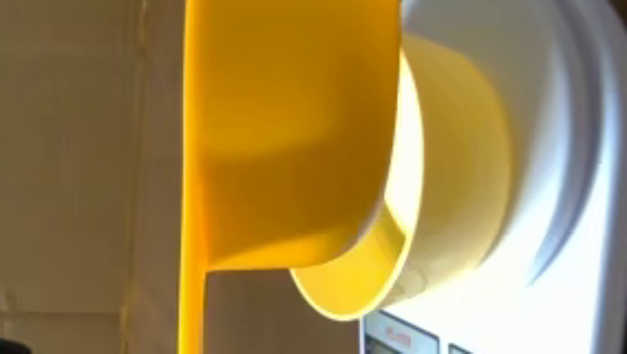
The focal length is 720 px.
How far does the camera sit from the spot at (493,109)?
267 millimeters.

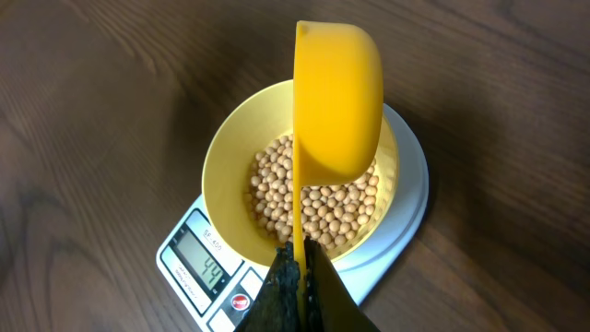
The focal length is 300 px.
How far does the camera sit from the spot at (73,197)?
340 millimeters.

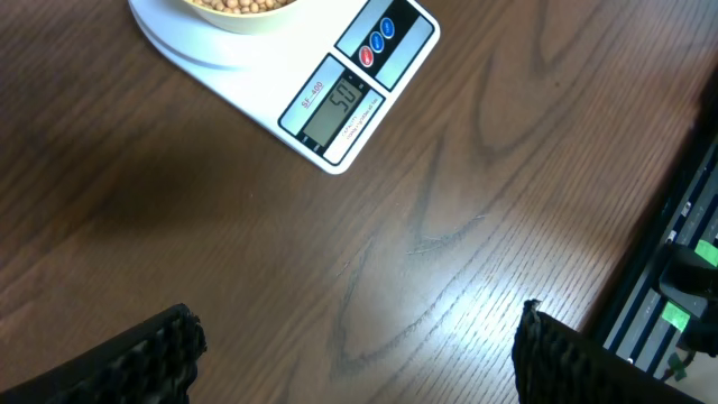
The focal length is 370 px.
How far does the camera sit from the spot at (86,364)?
65 millimeters.

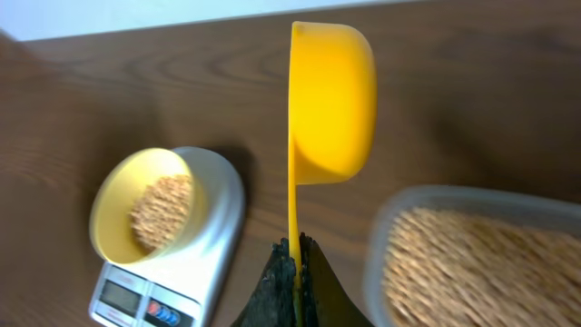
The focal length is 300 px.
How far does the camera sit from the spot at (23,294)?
409 millimeters.

